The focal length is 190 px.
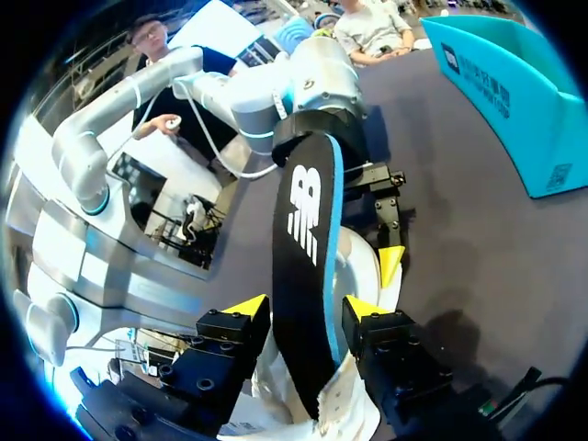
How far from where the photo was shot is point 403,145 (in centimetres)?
25.1

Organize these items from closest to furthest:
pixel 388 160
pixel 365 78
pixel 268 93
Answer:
1. pixel 268 93
2. pixel 388 160
3. pixel 365 78

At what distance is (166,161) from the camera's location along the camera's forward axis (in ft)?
7.322

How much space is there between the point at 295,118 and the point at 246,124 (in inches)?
7.26

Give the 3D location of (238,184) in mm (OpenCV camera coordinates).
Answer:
(-215, -130, 570)

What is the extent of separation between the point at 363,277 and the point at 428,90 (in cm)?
39.2

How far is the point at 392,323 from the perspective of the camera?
75 millimetres

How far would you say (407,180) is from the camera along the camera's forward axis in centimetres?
22.6

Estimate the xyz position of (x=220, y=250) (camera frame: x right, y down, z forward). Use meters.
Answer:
(-0.218, 0.062, 0.455)

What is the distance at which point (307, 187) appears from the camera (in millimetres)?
115

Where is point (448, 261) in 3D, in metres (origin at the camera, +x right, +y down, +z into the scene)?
(0.144, 0.036, 0.157)

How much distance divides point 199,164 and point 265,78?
10.250ft

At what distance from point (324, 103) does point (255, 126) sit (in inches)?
5.55

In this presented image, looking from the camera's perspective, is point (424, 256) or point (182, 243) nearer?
point (424, 256)

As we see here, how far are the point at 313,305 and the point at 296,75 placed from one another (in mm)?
271

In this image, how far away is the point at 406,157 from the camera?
241 mm

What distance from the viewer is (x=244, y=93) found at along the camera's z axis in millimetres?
229

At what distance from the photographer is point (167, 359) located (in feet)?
4.738

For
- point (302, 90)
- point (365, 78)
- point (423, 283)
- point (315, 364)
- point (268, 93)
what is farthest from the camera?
point (365, 78)

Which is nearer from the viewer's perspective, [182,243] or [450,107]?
[450,107]

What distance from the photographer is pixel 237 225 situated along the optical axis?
45.3cm

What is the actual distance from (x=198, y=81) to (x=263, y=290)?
1.730ft

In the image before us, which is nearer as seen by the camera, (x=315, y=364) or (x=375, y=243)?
(x=315, y=364)
